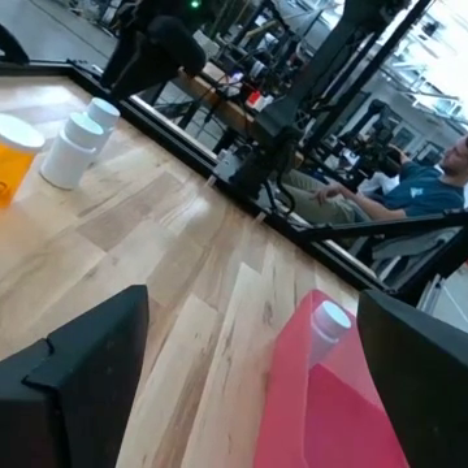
- Scanning the photo from the right edge inward, does the smooth white bottle located at (329, 317) show up earlier than the white cap located at (14, 131)?
- Yes
- Someone named the side of the smooth white bottle located at (329, 317) that the white cap located at (14, 131) is on and got it right. Which side did they name, left or right?
- Left
- For a person standing where the camera is and facing the same way, which hand, right or left, is farther from the glossy red-pink basket located at (326, 427)?
- Left
